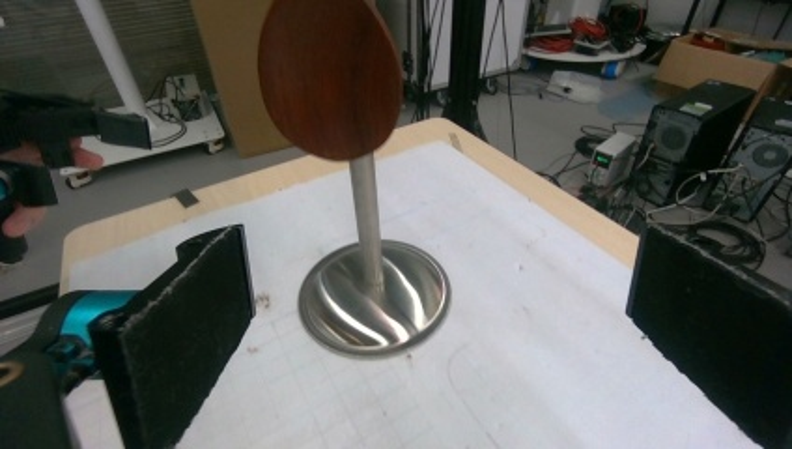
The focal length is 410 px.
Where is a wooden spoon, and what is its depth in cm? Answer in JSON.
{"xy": [327, 60], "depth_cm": 19.9}
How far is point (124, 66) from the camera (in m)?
1.81
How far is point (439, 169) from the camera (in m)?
0.57
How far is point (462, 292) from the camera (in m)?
0.40
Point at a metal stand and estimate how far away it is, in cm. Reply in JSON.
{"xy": [374, 292], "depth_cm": 39.2}
